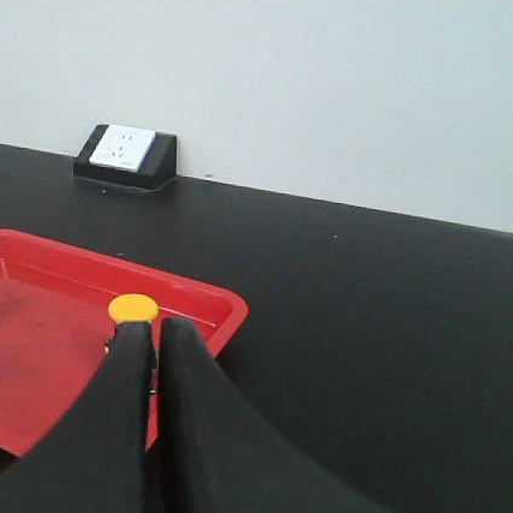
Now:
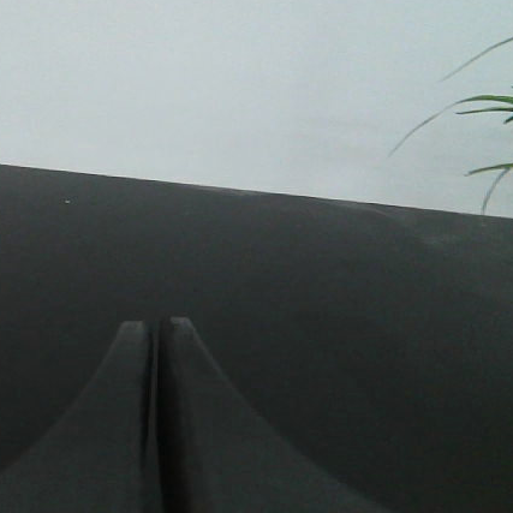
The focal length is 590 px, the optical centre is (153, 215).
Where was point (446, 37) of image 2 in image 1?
out of view
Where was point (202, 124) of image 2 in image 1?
[495, 161]
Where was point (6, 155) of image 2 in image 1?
[275, 182]
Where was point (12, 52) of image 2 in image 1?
[292, 85]
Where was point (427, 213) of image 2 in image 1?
out of view
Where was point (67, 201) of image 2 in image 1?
[335, 235]
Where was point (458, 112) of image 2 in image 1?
out of view
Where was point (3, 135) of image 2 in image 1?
[274, 163]
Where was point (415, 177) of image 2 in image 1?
out of view
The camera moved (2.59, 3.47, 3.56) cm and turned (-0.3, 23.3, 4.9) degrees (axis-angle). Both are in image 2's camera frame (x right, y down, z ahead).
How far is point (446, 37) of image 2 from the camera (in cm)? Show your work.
In image 1: out of view, so can't triangulate
Estimated depth ≈ 81.6 cm
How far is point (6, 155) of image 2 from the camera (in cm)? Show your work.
In image 1: (275, 182)
Lens distortion: small
Corrected for the turn = (275, 182) rotated by (0.3, -23.3, -4.9) degrees = (29, 179)
Parallax in y = 179 - 155 = 24 px
Pixels from centre = 179 - 215 = -36 px
Depth = (focal length × move down - pixels from centre × move ahead) / parallax = (590 × 3.47 - (-36) × 3.56) / 24 = (2047.3 - (-128.16)) / 24 = 2175.46 / 24 = 90.6 cm
